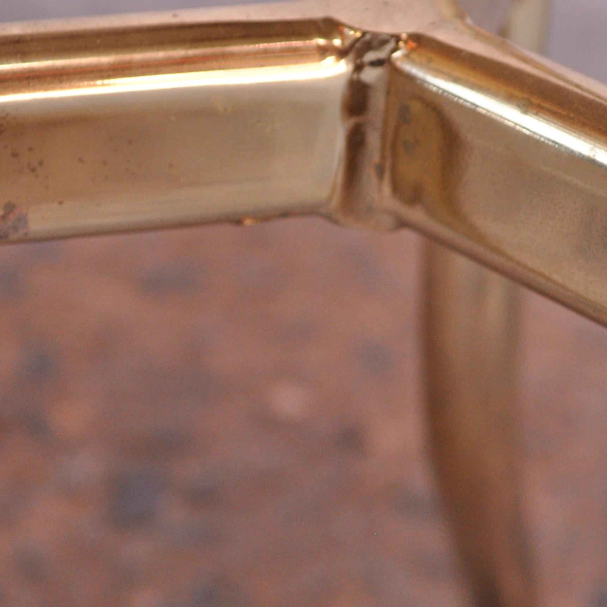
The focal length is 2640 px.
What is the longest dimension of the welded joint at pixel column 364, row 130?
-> 2.5 cm
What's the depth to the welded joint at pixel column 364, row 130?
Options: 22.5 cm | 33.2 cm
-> 33.2 cm
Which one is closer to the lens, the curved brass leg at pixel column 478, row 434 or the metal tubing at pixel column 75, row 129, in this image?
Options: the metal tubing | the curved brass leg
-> the metal tubing
